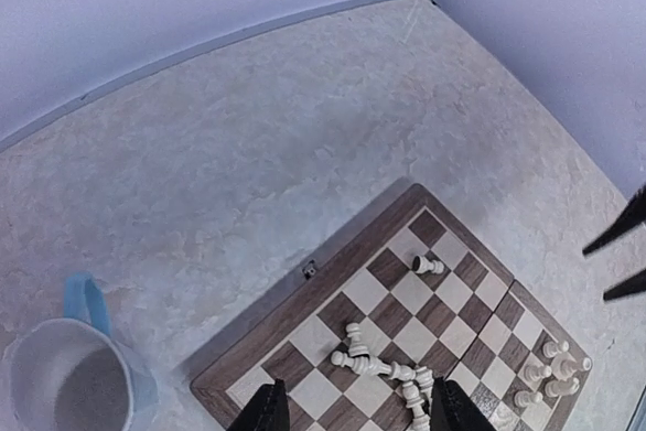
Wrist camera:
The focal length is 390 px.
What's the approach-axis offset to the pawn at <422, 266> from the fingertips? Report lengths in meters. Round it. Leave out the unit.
0.22
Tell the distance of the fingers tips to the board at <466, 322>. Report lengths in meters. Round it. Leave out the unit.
0.27
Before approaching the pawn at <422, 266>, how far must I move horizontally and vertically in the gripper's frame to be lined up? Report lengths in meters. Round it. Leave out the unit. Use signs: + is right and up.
0.06, -0.11
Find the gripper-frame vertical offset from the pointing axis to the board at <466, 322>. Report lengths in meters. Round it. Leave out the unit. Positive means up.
-0.16
